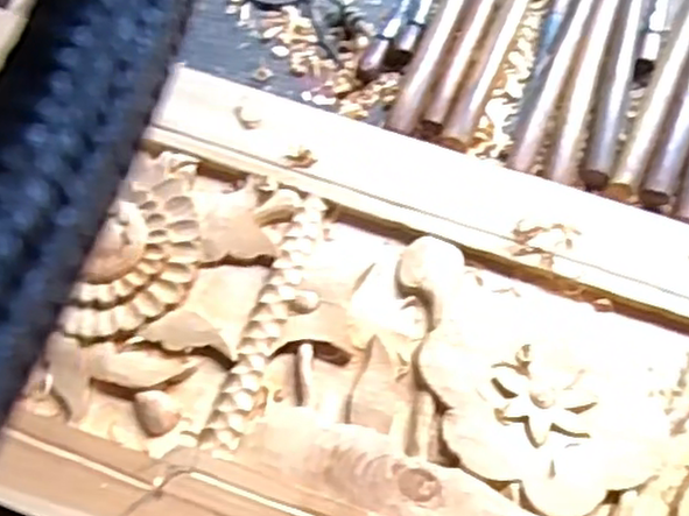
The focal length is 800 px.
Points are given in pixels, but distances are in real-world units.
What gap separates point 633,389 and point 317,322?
0.16 meters

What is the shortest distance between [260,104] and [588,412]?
0.24m

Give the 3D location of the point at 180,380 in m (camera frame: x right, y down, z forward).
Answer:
(-0.083, 0.062, 0.392)

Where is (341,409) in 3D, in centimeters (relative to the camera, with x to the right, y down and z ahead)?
(-0.3, 7.5, 39.3)

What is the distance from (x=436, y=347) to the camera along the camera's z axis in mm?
405

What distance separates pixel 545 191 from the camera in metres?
0.44

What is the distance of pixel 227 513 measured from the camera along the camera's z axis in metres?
0.36

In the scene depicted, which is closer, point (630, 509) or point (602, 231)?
point (630, 509)

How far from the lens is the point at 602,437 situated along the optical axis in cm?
39.4

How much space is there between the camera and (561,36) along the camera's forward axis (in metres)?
0.54

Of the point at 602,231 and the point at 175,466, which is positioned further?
the point at 602,231

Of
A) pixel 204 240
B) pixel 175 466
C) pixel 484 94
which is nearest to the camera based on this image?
pixel 175 466

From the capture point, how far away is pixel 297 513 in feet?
1.20

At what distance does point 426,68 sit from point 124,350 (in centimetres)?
26.3

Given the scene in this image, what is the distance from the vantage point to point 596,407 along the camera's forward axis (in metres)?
0.40

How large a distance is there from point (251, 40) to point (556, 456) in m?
0.33

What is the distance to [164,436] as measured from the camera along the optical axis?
381 mm

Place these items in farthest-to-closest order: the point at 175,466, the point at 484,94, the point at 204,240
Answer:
the point at 484,94, the point at 204,240, the point at 175,466

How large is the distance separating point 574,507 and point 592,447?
0.03 meters

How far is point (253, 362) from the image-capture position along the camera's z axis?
0.39 m

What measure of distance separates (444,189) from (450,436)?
0.13 metres

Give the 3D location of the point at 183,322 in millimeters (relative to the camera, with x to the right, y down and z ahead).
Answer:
(-82, 33, 395)

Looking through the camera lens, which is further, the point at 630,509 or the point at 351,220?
the point at 351,220
